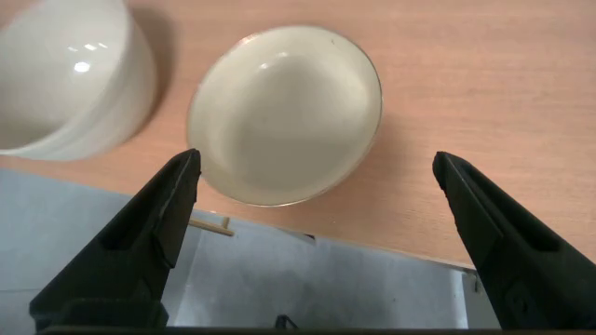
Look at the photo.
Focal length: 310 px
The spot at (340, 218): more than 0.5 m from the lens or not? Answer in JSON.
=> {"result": false}
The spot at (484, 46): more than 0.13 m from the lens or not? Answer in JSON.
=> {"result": true}
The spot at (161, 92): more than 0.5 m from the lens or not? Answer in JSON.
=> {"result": false}
